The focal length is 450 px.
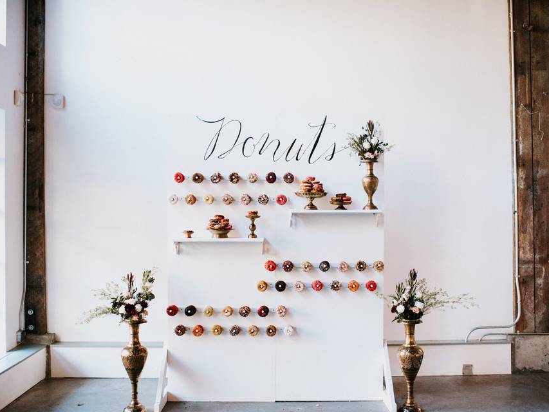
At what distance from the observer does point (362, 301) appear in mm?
3721

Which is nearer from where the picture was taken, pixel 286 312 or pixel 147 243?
pixel 286 312

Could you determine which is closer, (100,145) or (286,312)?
(286,312)

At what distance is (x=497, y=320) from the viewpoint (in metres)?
4.35

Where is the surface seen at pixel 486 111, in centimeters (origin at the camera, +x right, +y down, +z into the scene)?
(208, -93, 440)

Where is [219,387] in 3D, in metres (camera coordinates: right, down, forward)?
(-0.45, 1.48, 3.72)

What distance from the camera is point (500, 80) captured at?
4406 mm

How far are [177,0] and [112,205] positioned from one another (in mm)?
2083

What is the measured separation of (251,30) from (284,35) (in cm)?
32

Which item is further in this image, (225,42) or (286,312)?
(225,42)

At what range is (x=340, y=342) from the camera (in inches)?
146

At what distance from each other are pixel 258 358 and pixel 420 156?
242cm

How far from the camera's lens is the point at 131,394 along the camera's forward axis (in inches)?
145

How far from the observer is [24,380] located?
154 inches

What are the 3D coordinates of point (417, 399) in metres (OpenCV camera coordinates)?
(1.18, 1.60, 3.72)

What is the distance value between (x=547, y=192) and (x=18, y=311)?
5156mm

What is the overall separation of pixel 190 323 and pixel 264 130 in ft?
5.59

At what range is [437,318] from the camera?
171 inches

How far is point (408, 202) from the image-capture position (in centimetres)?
437

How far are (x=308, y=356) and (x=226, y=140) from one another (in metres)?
1.91

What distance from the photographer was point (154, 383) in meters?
4.12
